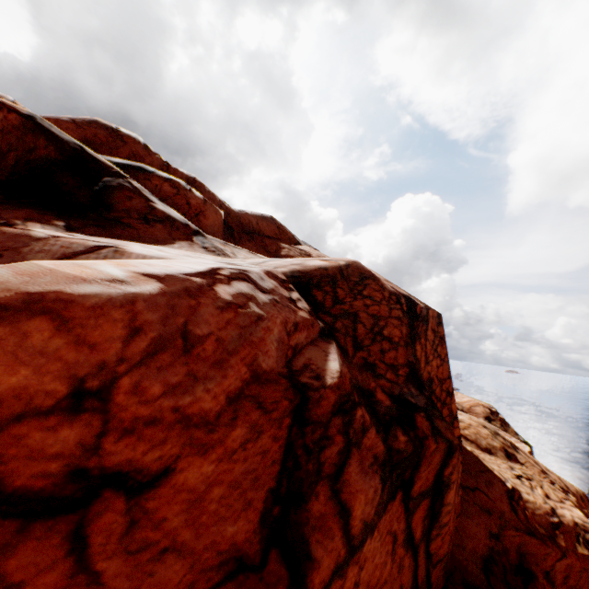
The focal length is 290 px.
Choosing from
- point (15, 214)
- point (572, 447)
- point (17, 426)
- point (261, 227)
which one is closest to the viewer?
point (17, 426)

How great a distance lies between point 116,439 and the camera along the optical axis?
122 inches

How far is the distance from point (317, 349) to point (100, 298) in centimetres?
400

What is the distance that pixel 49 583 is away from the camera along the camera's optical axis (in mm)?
2934

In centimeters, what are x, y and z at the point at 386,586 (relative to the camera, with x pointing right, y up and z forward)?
(166, -529, 533)

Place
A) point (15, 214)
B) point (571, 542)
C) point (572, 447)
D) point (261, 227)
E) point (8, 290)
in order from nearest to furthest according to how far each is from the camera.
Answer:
1. point (8, 290)
2. point (15, 214)
3. point (571, 542)
4. point (261, 227)
5. point (572, 447)

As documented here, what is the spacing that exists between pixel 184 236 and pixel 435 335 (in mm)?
9837

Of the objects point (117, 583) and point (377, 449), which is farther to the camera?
point (377, 449)

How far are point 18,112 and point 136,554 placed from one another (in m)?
14.0

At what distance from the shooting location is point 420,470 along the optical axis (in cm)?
609

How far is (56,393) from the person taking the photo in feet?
9.00

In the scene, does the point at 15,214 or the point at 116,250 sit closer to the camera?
the point at 116,250

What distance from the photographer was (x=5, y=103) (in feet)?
33.2

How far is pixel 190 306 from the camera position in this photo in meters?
3.72

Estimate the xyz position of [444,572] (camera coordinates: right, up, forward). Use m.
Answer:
(3.92, -7.25, 7.67)

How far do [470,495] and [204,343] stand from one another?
10989 mm

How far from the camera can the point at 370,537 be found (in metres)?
4.93

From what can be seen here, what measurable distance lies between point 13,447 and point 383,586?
6199 millimetres

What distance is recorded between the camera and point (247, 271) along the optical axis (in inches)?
250

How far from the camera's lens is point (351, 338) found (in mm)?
6961

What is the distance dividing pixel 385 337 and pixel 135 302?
5.87 metres

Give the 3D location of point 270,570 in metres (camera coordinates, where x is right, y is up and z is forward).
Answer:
(-0.33, -3.71, 3.96)

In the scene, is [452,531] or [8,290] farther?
[452,531]
